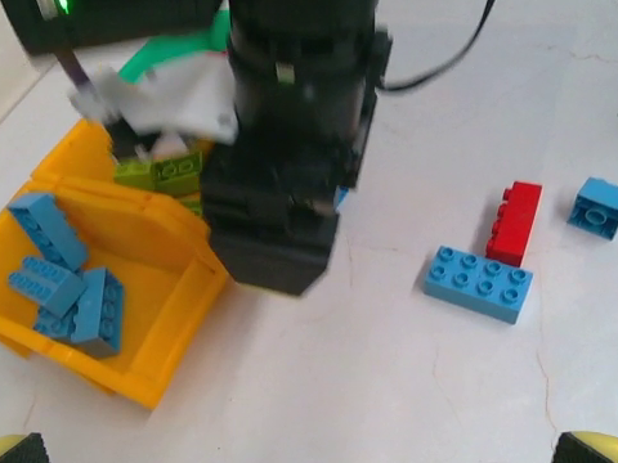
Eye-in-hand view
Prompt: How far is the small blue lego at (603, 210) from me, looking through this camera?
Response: 34.0 cm

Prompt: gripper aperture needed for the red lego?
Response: 2.3 cm

